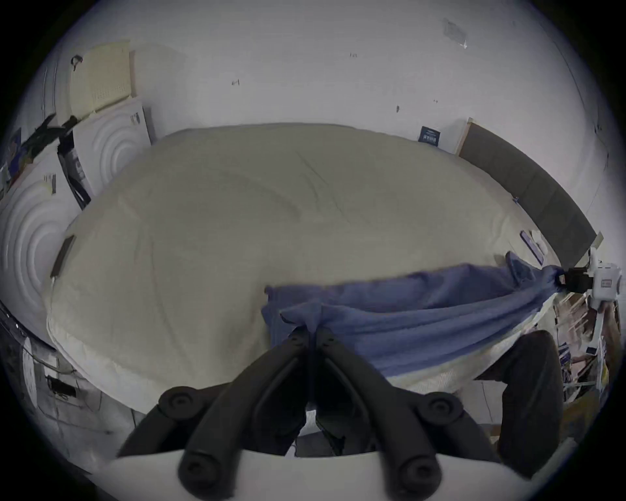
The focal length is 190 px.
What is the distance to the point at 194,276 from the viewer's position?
217mm

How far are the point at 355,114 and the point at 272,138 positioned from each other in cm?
63.2

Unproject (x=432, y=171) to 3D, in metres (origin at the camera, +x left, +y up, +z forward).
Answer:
(-0.459, 0.309, 0.578)

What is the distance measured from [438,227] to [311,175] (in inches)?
12.18

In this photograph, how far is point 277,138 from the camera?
0.62 metres

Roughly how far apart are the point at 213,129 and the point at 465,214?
3.893 ft

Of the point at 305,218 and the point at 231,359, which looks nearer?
the point at 231,359

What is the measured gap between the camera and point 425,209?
0.38 meters

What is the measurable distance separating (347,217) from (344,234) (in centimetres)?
4.3

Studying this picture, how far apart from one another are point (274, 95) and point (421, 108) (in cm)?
93.0

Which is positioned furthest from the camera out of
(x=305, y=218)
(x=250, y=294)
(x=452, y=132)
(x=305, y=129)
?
(x=452, y=132)

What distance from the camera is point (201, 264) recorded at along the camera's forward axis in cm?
23.0

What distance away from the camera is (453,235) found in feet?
1.08

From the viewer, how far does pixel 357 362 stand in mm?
73

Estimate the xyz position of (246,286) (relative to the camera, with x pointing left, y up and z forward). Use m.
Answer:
(0.082, -0.044, 0.216)

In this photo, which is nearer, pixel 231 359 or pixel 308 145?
pixel 231 359

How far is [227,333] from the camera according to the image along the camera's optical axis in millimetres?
177

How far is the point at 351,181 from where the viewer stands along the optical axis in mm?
410

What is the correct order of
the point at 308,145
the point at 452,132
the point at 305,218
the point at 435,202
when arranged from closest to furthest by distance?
the point at 305,218 < the point at 435,202 < the point at 308,145 < the point at 452,132

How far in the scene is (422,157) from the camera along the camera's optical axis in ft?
2.28

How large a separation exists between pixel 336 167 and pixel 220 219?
1.080ft

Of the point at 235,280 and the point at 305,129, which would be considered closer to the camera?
the point at 235,280

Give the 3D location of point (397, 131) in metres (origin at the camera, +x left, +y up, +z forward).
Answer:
(-0.551, 0.787, 0.974)
